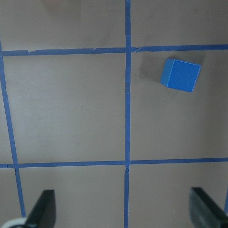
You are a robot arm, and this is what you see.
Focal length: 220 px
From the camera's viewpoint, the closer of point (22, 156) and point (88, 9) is point (88, 9).
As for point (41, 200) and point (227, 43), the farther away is point (227, 43).
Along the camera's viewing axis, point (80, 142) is 472 millimetres out.
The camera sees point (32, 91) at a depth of 435 millimetres.
